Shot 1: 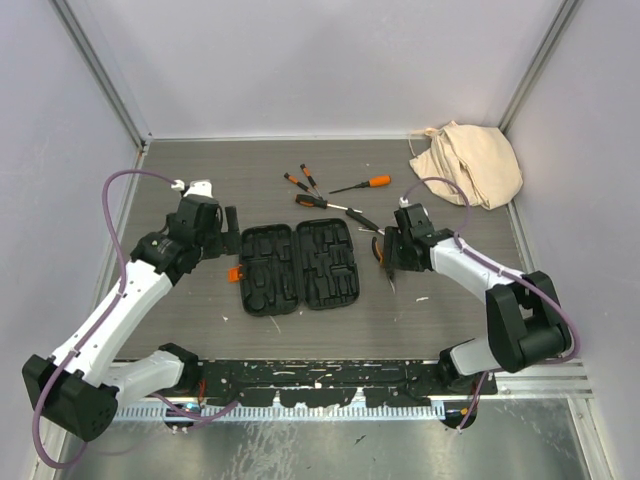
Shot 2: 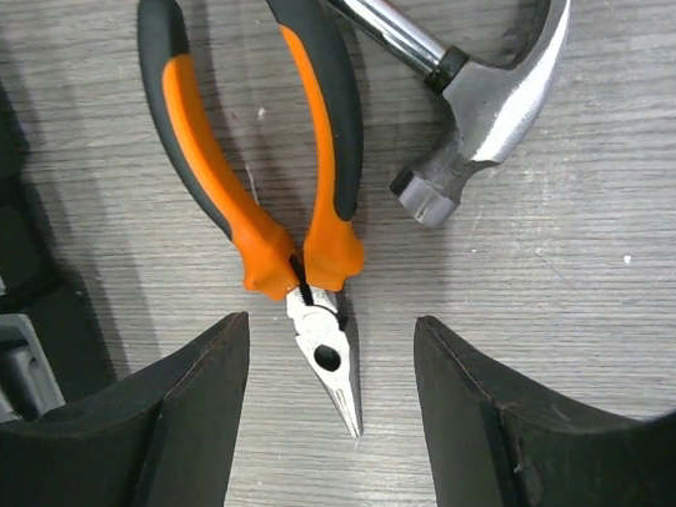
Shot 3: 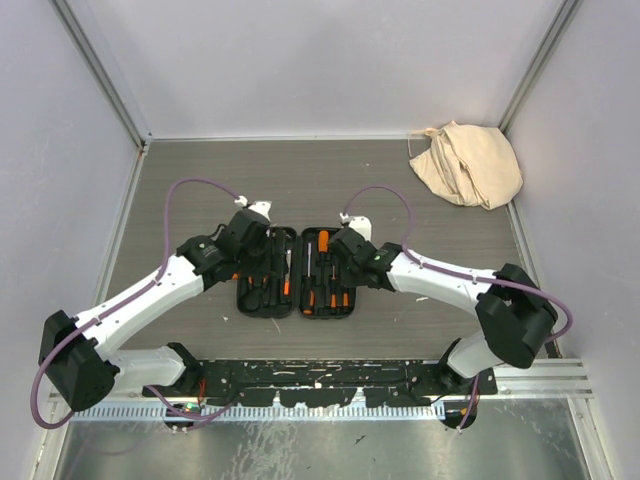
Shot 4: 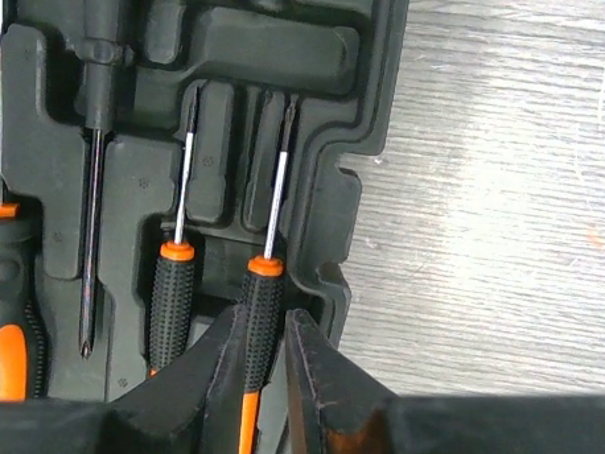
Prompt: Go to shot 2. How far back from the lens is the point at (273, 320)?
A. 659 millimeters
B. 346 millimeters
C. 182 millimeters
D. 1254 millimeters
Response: C. 182 millimeters

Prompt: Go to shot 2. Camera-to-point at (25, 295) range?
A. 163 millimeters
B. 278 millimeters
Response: A. 163 millimeters

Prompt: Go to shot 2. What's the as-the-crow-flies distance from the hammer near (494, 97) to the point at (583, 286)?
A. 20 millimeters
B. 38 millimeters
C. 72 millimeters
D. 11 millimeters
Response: C. 72 millimeters

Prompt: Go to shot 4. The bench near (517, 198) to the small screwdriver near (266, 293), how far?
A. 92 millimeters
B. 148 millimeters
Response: A. 92 millimeters

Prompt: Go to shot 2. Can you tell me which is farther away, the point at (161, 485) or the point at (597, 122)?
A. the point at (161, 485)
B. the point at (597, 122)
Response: B. the point at (597, 122)

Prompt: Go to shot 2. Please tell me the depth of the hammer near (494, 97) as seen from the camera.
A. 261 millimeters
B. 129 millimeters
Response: B. 129 millimeters

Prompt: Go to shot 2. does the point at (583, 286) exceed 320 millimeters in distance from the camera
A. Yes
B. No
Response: B. No

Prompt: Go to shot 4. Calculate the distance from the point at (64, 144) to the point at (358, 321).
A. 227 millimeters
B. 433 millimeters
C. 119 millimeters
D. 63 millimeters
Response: C. 119 millimeters

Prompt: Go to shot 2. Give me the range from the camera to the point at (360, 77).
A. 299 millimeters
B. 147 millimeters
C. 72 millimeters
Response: B. 147 millimeters

